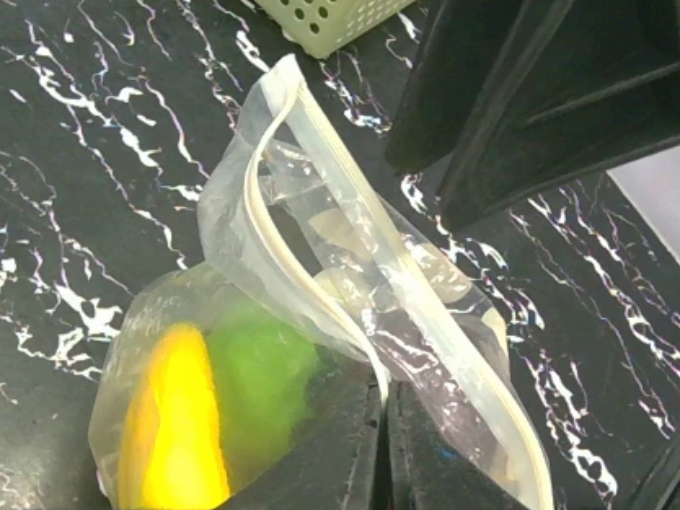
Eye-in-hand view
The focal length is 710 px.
Q: Which one is less deep in the scene, the surface at <605, 421> or the surface at <540, 61>?
A: surface at <540, 61>
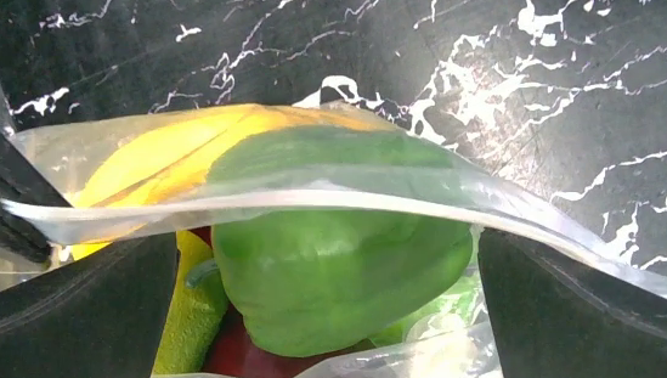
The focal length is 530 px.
Q: Which one is less deep in the scene, the surface at <49, 62> or the surface at <543, 71>?
A: surface at <543, 71>
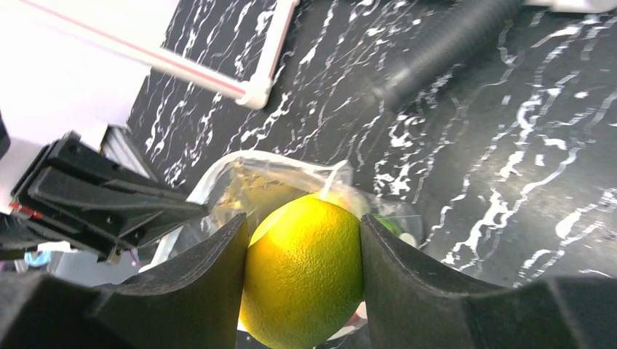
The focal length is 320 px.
Q: Which one is less deep in the scene, the surface at <414, 78> or the surface at <182, 65>?
A: surface at <414, 78>
